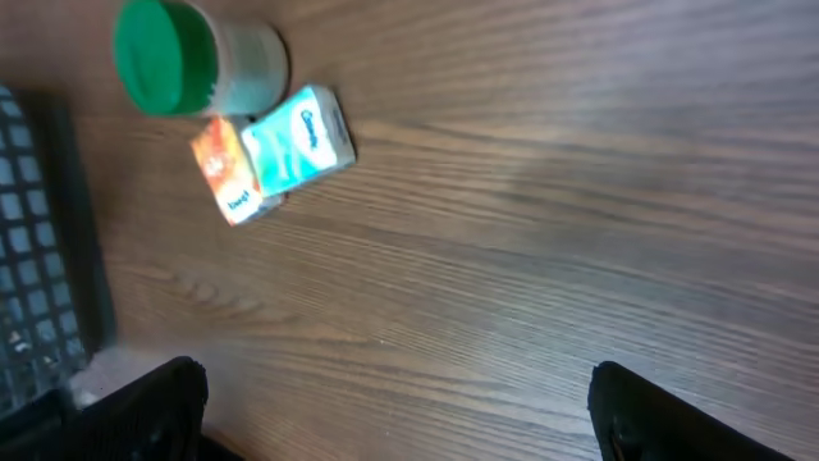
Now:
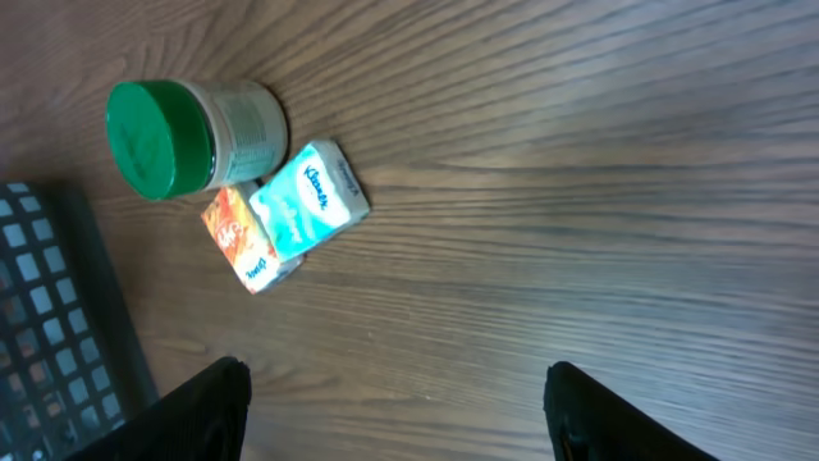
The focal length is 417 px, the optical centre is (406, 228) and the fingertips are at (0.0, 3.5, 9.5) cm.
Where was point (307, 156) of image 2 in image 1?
[305, 99]
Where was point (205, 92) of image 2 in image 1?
[216, 22]
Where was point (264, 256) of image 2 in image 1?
[248, 189]
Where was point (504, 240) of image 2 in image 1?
[474, 202]
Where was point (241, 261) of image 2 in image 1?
[224, 191]
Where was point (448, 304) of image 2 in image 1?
[413, 255]
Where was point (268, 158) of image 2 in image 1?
[265, 95]
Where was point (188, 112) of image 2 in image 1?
[200, 35]
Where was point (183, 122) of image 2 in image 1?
[194, 44]
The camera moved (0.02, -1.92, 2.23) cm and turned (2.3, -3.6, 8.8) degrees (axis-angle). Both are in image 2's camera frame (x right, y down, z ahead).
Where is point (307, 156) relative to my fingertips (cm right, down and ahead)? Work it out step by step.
In image 1: (305, 99)
Lens distortion: small
Corrected for the turn = (305, 99) rotated by (-2.3, 3.6, -8.8) degrees = (316, 133)
Shift in y = 133 - 156 = -23 px
Pixels from centre = 133 - 228 = -95 px
Depth = (focal length * move down - pixels from centre * move ahead) / shift = (417 * (-1.92) - (-95) * 2.23) / (-23) = (-800.64 - (-211.85)) / (-23) = -588.79 / (-23) = 25.6 cm
Right of the camera = (x - centre x) * depth / focal length = (307 - 406) * 25.6 / 417 = -6.1 cm
Down from the camera = (y - centre y) * depth / focal length = (156 - 228) * 25.6 / 417 = -4.4 cm
From the fingertips = (right, down, depth) - fingertips = (-6.1, -4.4, 25.6) - (0.0, 3.5, 9.5) = (-6.1, -7.9, 16.1) cm
Between the fingers? no
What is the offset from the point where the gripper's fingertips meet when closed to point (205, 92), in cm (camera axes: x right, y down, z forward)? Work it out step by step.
In image 1: (216, 22)
Lens distortion: small
Corrected for the turn = (216, 22) rotated by (-2.3, 3.6, -8.8) degrees = (223, 76)
Shift in x = 223 - 205 = 18 px
Pixels from centre = 223 - 406 = -183 px
Depth = (focal length * move right - pixels from centre * move ahead) / shift = (417 * 0.02 - (-183) * 2.23) / 18 = (8.34 - (-408.09)) / 18 = 416.43 / 18 = 23.1 cm
Right of the camera = (x - centre x) * depth / focal length = (205 - 406) * 23.1 / 417 = -11.1 cm
Down from the camera = (y - centre y) * depth / focal length = (92 - 228) * 23.1 / 417 = -7.5 cm
From the fingertips = (right, down, depth) - fingertips = (-11.1, -7.5, 23.1) - (0.0, 3.5, 9.5) = (-11.1, -11.0, 13.6) cm
Between the fingers? no
